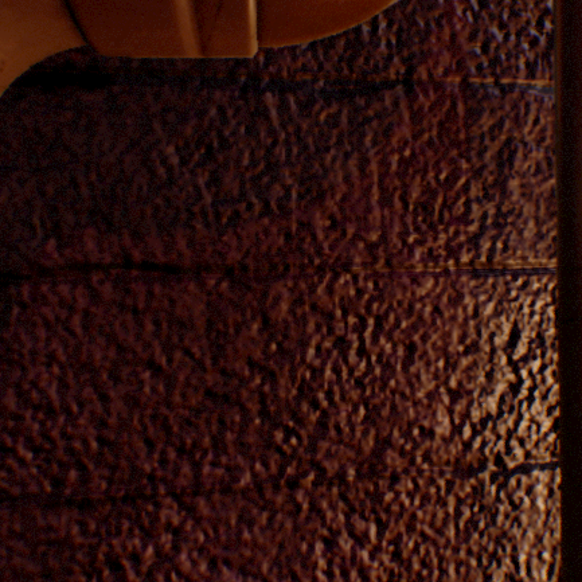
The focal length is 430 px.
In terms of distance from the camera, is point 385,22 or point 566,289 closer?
point 566,289

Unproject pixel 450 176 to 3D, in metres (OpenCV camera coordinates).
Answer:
(0.33, -0.24, 0.86)

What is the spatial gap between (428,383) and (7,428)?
81cm

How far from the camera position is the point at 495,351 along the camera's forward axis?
900mm

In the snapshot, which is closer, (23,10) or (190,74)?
(23,10)

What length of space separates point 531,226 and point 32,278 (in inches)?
39.4

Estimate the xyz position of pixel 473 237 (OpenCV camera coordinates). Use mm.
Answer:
(385, -116, 873)

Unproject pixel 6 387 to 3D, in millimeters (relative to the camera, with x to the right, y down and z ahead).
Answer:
(-525, 173, 855)

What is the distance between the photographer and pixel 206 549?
91cm

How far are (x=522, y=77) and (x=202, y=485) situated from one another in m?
1.06

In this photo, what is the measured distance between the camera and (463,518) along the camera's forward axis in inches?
36.7

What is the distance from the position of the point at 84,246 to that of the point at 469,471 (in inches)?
35.4

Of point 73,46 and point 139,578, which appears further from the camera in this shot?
point 139,578

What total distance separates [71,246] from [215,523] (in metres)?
0.60

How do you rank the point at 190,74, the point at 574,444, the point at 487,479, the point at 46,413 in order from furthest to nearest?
the point at 487,479, the point at 46,413, the point at 190,74, the point at 574,444

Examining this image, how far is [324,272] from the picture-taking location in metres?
0.86

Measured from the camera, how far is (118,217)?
0.83m

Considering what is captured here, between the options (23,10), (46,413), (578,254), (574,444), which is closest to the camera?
(23,10)

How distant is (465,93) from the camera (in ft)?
2.76

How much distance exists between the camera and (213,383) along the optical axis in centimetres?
88

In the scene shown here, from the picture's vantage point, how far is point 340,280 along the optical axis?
0.87 metres

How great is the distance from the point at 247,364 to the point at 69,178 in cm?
49

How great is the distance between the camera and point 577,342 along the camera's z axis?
64 centimetres
